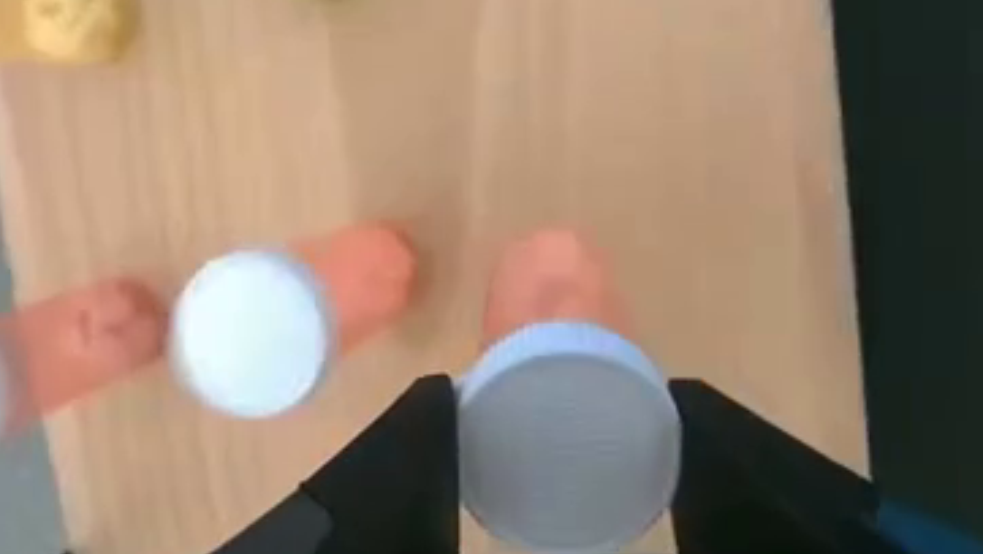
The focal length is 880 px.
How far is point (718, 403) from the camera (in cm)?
9.5
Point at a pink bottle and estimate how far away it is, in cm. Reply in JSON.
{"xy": [555, 395], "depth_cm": 9.1}
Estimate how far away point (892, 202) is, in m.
0.207
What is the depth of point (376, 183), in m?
0.183
